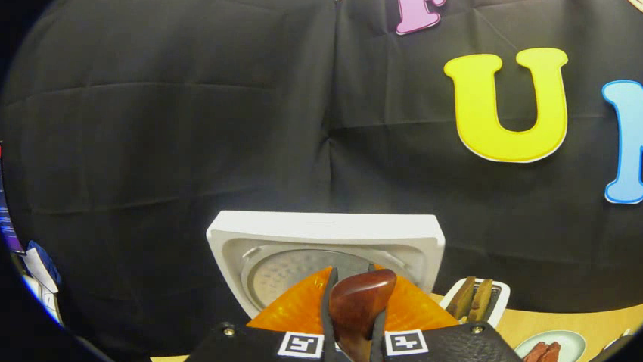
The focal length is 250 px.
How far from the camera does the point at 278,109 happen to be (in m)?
0.846

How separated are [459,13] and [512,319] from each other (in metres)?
0.986

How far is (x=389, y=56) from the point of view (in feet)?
2.294

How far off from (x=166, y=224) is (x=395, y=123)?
0.862 metres

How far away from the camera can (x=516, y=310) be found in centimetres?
39.9

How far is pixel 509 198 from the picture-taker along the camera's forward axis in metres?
0.447

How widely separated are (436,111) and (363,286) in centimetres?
63.5

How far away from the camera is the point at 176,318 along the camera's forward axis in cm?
72.5

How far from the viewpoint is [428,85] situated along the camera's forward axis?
0.599 meters

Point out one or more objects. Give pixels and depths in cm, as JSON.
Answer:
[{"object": "lid", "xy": [327, 251], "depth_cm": 22.1}, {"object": "chopstick holder", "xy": [477, 301], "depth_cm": 29.3}, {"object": "spoon", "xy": [359, 304], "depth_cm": 9.4}]

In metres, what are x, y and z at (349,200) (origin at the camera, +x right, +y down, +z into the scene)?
(0.106, 0.083, 0.905)

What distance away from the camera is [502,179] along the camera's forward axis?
0.459m

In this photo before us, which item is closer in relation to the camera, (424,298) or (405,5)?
(424,298)

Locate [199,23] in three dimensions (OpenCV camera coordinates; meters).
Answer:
(-0.476, -0.629, 0.623)

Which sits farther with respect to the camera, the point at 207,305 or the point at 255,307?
the point at 207,305

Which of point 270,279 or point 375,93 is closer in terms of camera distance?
point 270,279

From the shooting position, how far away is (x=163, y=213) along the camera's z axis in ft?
2.301

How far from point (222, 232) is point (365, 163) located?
669 mm
